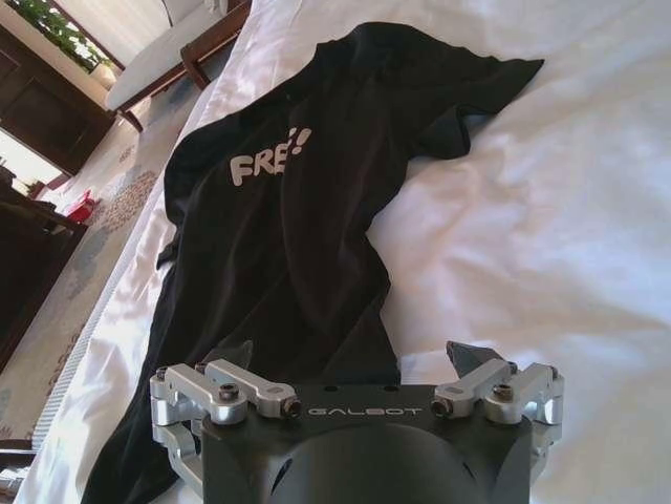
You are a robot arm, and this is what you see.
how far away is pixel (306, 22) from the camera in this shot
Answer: Looks like 87 centimeters.
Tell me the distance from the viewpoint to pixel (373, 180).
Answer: Looks like 44 centimeters.
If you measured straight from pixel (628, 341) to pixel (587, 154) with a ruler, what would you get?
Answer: The distance is about 16 centimeters.
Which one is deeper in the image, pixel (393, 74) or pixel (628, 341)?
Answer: The more distant is pixel (393, 74).
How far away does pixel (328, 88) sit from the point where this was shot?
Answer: I'd say 62 centimeters.
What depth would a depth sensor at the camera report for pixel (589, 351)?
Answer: I'd say 26 centimeters.
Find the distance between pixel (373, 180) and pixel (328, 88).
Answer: Roughly 25 centimeters.
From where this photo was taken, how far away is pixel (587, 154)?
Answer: It's roughly 33 centimeters from the lens.
